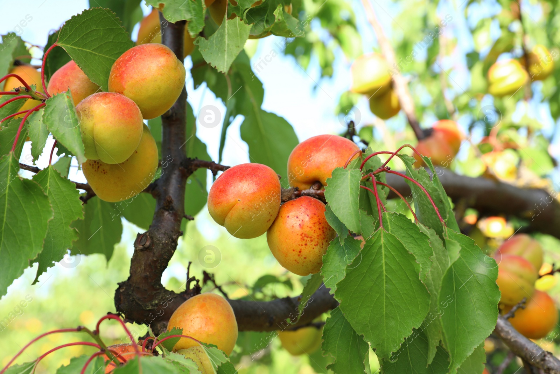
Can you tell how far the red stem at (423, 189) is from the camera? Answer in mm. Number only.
366
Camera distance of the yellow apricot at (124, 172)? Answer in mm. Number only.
377
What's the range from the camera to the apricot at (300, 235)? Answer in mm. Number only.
364
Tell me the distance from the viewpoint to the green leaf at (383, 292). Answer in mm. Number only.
332
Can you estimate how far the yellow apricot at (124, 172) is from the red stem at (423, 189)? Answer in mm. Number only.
190
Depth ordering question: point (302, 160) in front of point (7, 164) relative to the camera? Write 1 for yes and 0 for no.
0
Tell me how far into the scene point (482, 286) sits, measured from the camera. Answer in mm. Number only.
340
